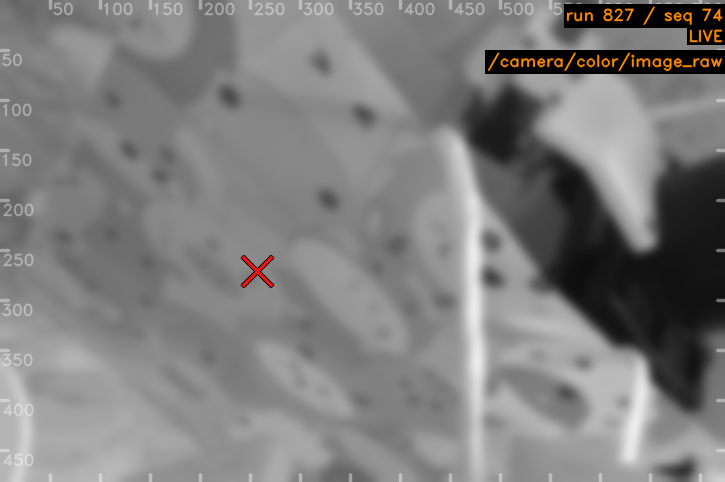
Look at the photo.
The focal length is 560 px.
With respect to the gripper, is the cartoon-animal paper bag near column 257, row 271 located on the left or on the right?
Relative to my fingers, the cartoon-animal paper bag near column 257, row 271 is on my left.

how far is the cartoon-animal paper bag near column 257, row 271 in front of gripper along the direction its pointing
Along where the gripper points, the separation between its tips and the cartoon-animal paper bag near column 257, row 271 is 0.103 m.

